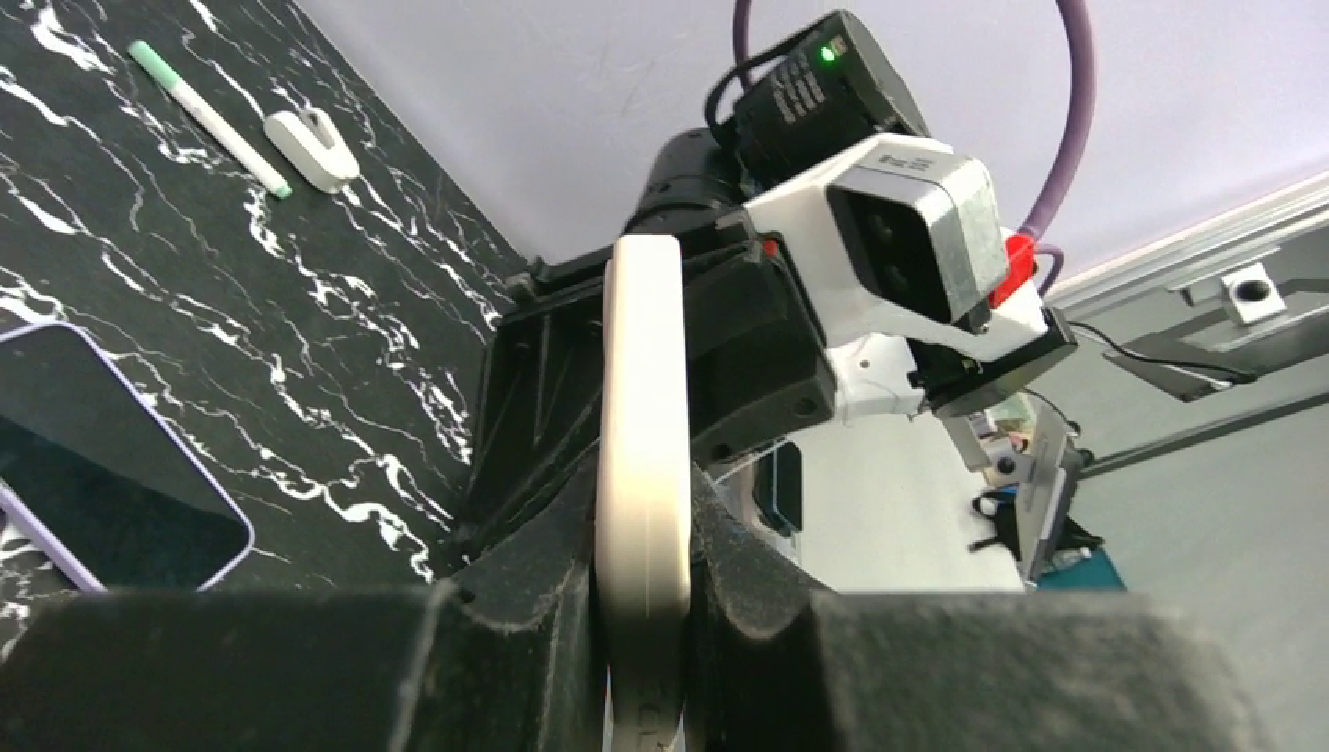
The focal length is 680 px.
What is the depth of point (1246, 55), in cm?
60.7
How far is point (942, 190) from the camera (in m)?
0.18
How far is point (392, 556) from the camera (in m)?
0.46
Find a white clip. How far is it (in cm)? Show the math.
Pixel: (306, 137)
Edges: (291, 163), (336, 128)
Apparent span = sqrt((336 - 291)^2 + (163 - 128)^2) = 57 px
True span: about 4.5 cm
Distance = focal length * true span / apparent span = 680 * 4.5 / 57 = 53.7 cm
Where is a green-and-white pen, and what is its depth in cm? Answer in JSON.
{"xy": [163, 74], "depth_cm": 44.5}
